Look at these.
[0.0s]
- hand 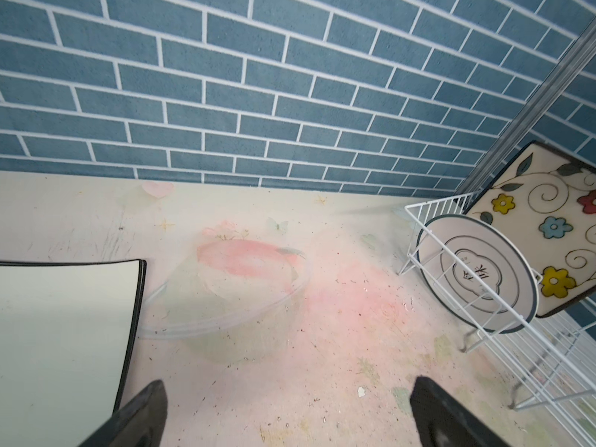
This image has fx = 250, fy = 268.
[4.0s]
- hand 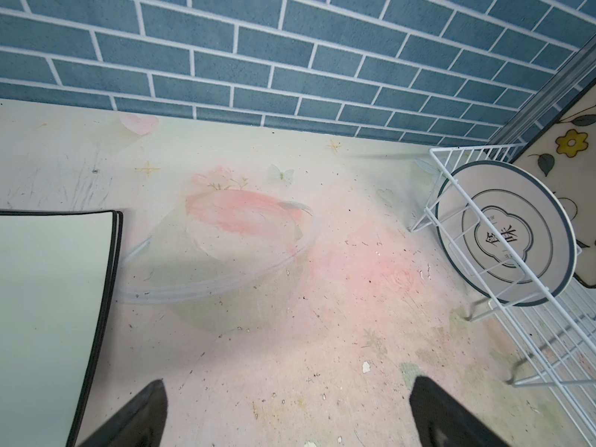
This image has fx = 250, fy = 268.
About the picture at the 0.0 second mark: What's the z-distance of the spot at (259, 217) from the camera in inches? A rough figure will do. approximately 19 inches
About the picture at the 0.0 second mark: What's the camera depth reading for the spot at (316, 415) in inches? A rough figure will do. approximately 11 inches
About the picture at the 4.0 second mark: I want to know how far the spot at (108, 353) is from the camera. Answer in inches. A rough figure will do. approximately 8 inches
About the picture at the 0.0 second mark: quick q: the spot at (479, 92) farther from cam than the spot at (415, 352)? yes
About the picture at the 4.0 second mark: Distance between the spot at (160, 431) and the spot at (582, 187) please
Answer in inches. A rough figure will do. approximately 23 inches
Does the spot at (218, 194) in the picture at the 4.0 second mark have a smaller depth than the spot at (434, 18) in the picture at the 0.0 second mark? yes
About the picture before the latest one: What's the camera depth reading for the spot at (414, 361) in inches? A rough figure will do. approximately 14 inches
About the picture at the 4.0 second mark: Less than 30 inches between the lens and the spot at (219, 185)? yes
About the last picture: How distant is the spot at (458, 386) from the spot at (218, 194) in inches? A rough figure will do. approximately 15 inches
